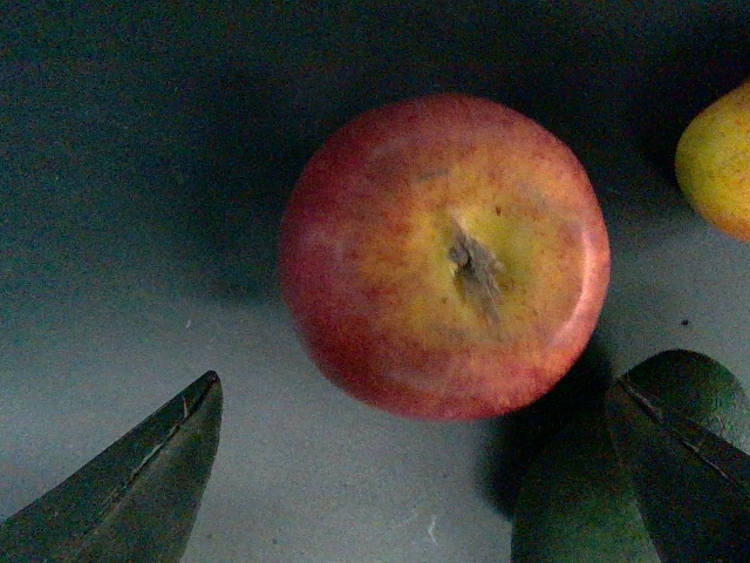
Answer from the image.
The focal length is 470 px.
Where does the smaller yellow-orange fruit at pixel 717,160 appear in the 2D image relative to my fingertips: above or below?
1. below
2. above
2.
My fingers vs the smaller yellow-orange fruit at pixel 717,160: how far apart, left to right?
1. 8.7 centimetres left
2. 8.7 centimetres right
2.
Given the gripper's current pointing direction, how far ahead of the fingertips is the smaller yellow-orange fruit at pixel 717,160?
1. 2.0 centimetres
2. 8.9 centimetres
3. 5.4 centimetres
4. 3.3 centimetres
3.
